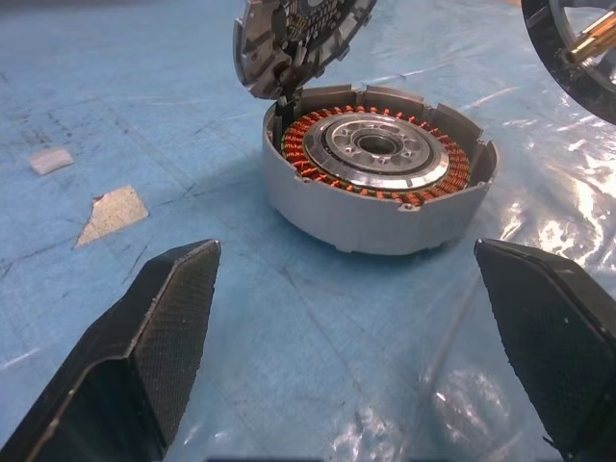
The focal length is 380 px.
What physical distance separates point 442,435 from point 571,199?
0.147 meters

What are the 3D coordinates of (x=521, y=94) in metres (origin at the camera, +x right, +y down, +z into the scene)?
(0.161, -0.103, 0.284)

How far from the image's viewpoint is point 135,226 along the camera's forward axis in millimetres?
149

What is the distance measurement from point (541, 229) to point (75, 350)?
0.180 m

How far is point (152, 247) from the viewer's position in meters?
0.141

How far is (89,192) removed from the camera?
161 millimetres

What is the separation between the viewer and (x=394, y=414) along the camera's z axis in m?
0.104

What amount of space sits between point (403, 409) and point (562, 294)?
0.057 m

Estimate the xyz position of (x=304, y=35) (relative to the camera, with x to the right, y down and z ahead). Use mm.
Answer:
(-1, -78, 151)

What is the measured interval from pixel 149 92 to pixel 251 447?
0.701ft

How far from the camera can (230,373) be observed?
108 mm

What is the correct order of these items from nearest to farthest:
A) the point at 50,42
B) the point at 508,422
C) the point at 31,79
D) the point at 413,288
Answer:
the point at 508,422, the point at 413,288, the point at 31,79, the point at 50,42

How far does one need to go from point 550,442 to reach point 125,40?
1.158ft

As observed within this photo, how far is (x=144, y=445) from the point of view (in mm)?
66

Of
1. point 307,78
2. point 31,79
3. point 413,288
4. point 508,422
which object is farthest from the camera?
point 31,79

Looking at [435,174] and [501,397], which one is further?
[435,174]

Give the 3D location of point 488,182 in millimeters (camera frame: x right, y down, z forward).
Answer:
(64, -18, 135)

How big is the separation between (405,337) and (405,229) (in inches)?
1.38

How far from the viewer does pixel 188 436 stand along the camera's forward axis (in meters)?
0.095

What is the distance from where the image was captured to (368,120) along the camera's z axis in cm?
16.8

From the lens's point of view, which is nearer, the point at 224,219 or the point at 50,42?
the point at 224,219

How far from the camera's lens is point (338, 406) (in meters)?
0.104

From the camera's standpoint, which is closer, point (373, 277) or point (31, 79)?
point (373, 277)
